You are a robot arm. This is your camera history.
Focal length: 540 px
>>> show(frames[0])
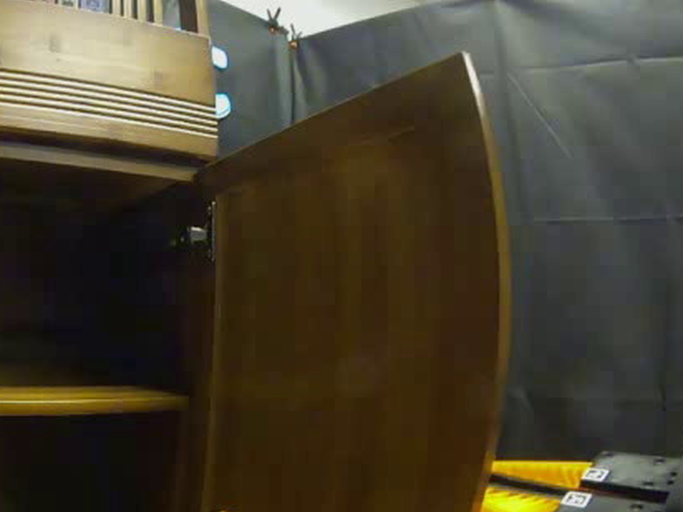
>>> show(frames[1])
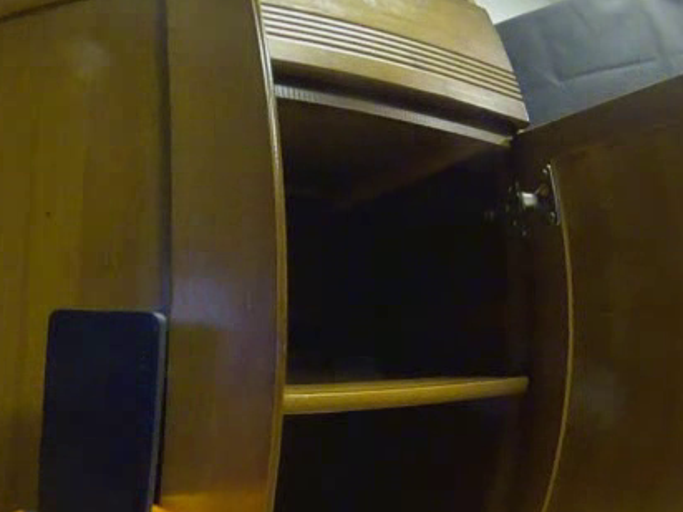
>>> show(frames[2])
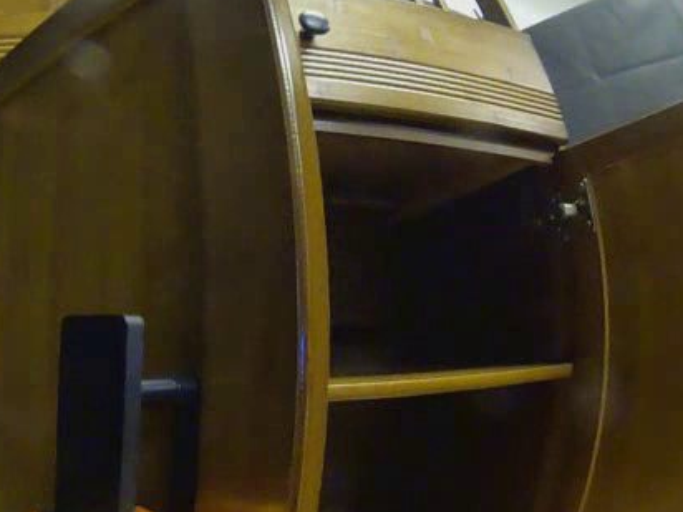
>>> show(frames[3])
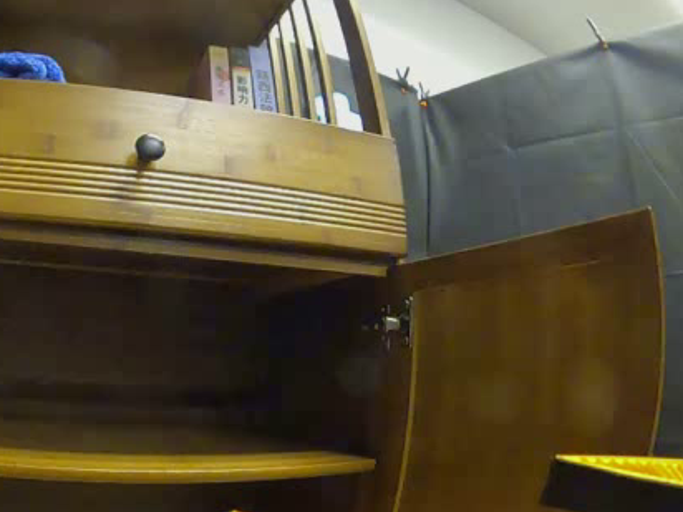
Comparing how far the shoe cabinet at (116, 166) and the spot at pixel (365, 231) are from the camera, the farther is the spot at pixel (365, 231).
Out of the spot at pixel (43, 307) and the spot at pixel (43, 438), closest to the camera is the spot at pixel (43, 438).
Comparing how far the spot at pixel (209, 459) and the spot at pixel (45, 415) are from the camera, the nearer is the spot at pixel (209, 459).
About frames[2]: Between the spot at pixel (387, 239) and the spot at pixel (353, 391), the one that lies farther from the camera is the spot at pixel (387, 239).
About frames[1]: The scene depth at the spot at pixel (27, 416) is 13.2 cm.
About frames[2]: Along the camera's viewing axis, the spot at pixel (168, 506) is 14.2 cm out.
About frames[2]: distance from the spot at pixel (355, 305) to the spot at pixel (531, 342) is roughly 29.5 cm
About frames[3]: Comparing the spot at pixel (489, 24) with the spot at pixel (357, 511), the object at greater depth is the spot at pixel (489, 24).
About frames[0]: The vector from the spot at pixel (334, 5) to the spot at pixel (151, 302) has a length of 200.1 cm.
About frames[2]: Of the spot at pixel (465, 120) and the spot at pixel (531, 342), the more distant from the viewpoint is the spot at pixel (531, 342).
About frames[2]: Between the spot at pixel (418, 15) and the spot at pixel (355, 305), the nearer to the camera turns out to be the spot at pixel (418, 15).
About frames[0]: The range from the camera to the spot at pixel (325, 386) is 34.0 cm.
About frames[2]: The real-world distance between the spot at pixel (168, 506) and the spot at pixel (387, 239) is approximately 68.2 cm.
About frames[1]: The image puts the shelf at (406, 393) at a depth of 33.4 cm.
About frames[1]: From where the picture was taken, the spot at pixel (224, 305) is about 14.1 cm away.
